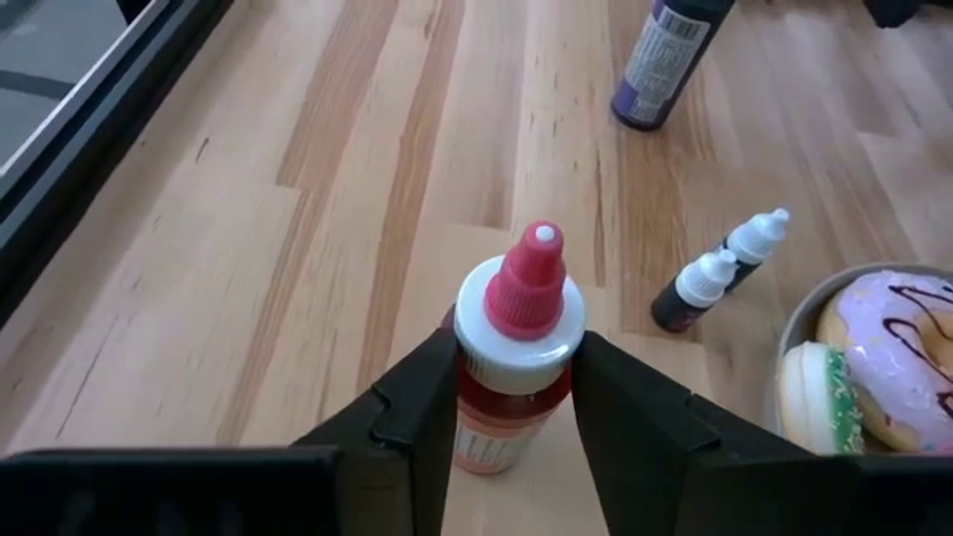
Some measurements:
**Question:** For the small bottle located at [693, 292] and the red cap, whose distance to the camera is larger? Return JSON.
**Answer:** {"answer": "small bottle"}

**Question:** Teleop here, how wide is the small bottle located at [693, 292] so I can set the jaws in millimeters? Return JSON.
**Answer:** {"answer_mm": 18}

